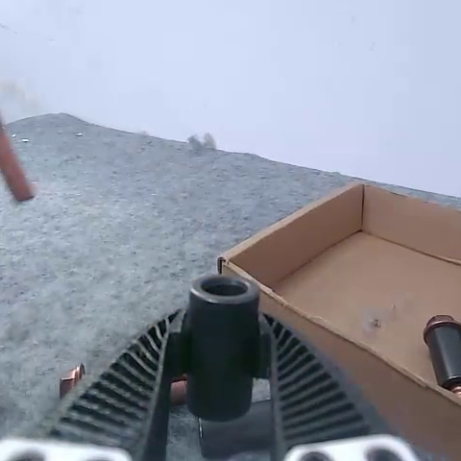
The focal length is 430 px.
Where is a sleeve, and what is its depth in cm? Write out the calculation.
Position in the image: (221, 354)
Opposite edges: (220, 274), (220, 420)
Size in the image = 420 - 274 = 146 px
Physical size: about 3.8 cm
Distance = focal length * physical size / size in the image = 430 * 3.8 / 146 = 11.2 cm
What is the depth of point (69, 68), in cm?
61.9
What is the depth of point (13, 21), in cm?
63.5
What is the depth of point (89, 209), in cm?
37.8
